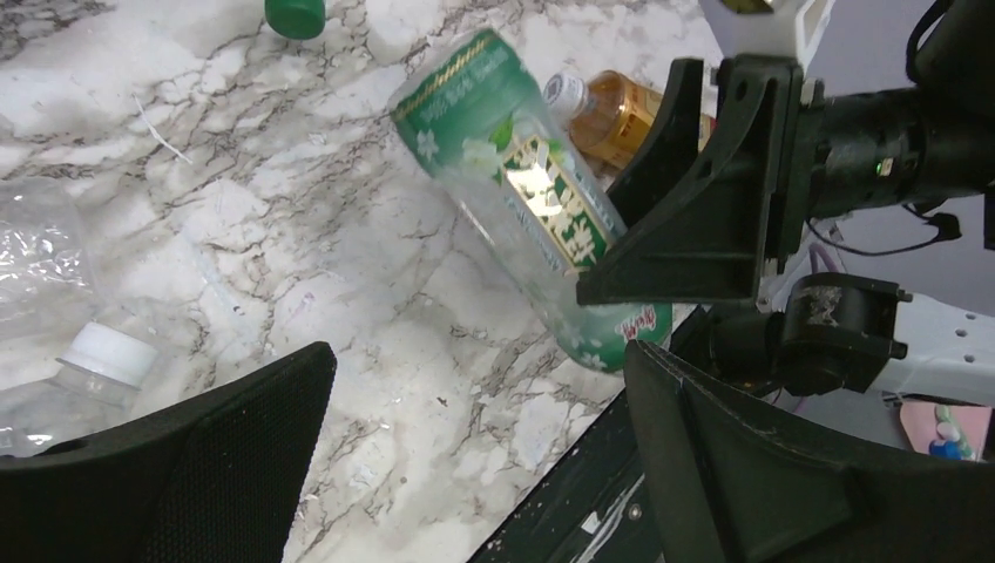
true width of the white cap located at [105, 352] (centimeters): 2
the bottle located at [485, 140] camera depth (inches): 9
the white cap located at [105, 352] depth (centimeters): 21
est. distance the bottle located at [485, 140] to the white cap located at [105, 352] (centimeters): 18
